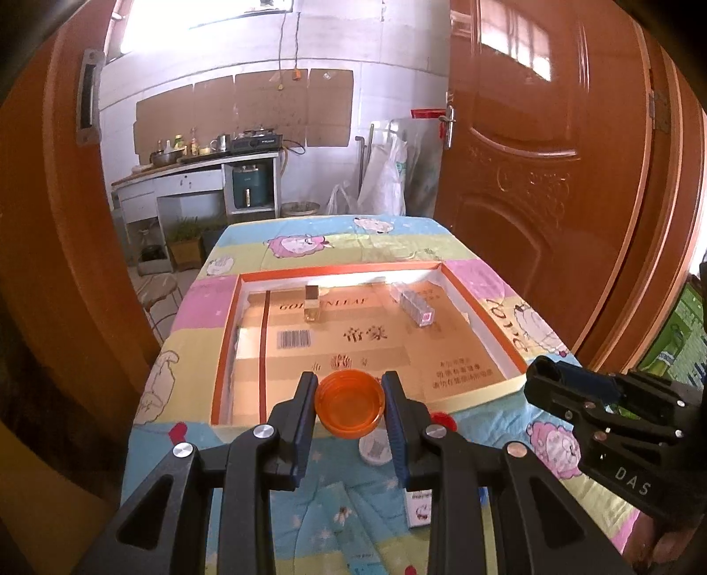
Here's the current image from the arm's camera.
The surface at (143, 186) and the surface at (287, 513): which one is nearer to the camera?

the surface at (287, 513)

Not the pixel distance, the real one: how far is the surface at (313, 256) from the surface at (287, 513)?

39.6 centimetres

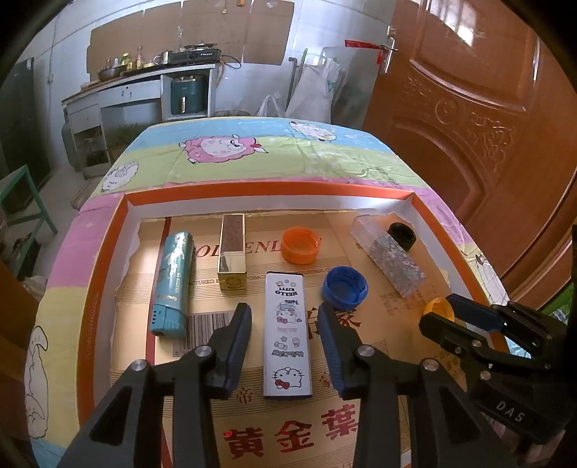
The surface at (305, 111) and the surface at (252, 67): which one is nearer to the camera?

the surface at (305, 111)

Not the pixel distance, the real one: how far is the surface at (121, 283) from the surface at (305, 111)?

133.2 centimetres

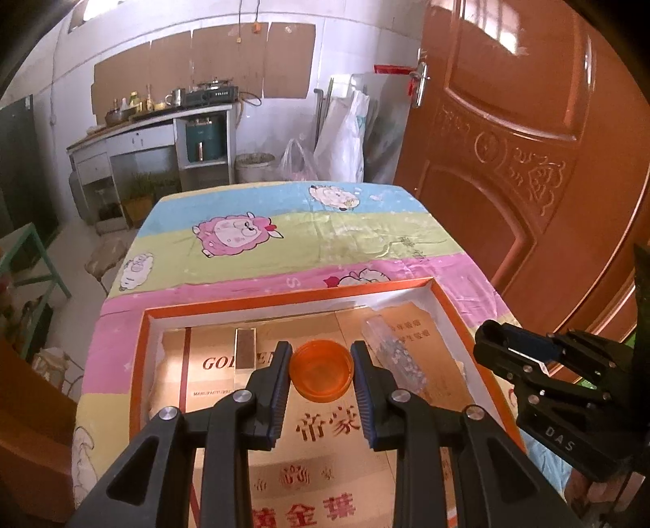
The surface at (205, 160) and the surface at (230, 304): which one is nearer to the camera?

the surface at (230, 304)

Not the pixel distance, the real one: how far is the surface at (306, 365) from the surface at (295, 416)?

8.9 centimetres

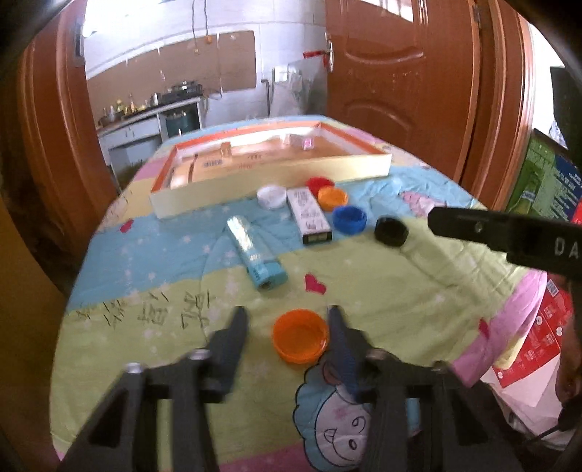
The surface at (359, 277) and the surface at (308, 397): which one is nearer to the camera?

the surface at (308, 397)

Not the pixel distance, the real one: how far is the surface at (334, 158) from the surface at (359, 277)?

15.1 centimetres

